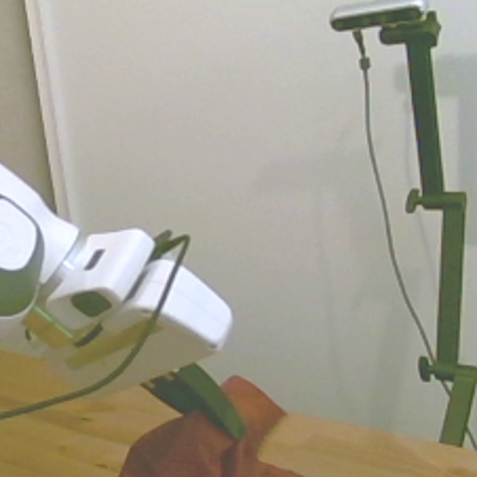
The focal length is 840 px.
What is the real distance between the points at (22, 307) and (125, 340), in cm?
12.9
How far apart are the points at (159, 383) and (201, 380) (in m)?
0.035
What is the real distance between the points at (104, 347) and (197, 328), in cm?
10.9
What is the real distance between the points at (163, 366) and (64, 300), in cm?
10.1
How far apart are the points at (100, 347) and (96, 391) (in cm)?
7.0
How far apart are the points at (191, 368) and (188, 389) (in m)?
0.017
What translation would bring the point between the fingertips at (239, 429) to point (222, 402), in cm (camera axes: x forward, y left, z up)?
-1.6, 1.6, 2.6
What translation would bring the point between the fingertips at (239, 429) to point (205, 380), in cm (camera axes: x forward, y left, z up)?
-2.3, 3.1, 4.5
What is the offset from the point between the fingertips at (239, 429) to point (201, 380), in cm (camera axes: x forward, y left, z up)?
-2.7, 3.5, 4.5
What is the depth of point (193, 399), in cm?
68.8
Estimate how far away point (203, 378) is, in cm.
68.8
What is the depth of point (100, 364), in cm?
69.8
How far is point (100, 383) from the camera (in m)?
0.721
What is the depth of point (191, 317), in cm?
59.6
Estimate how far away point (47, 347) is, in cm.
71.6
